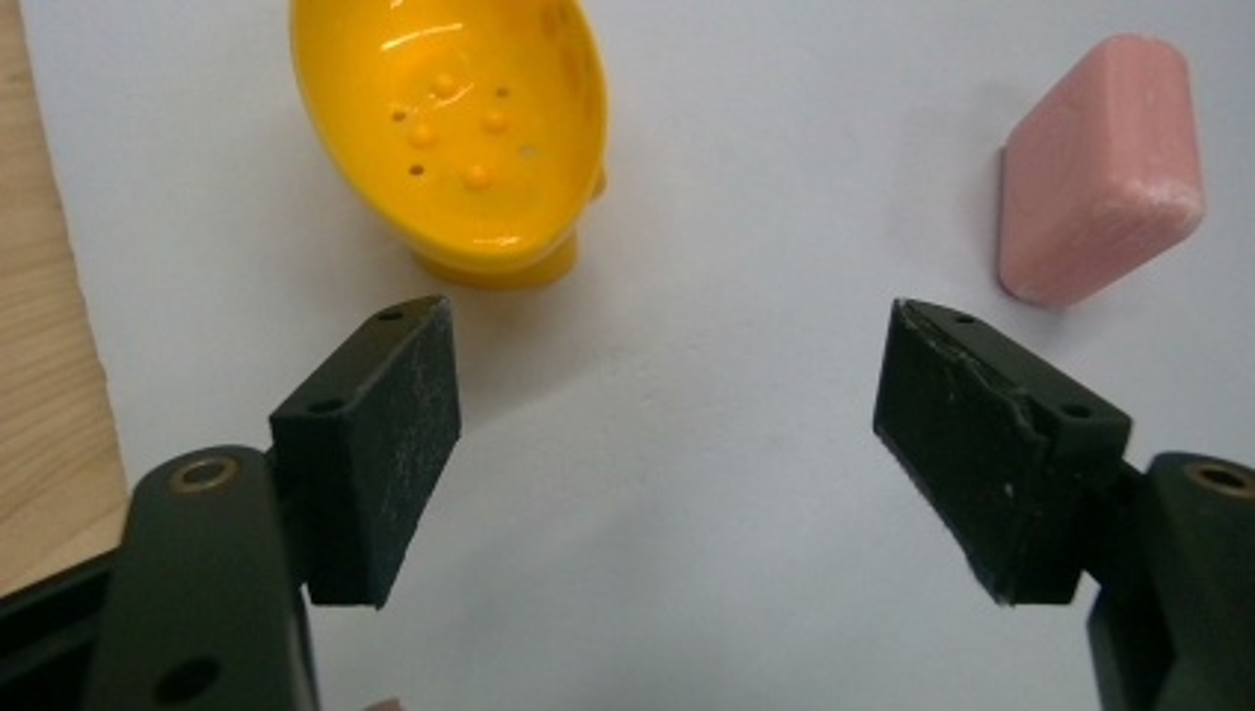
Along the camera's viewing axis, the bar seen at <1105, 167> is 0.183 m out.
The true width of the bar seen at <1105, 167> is 0.063 m.
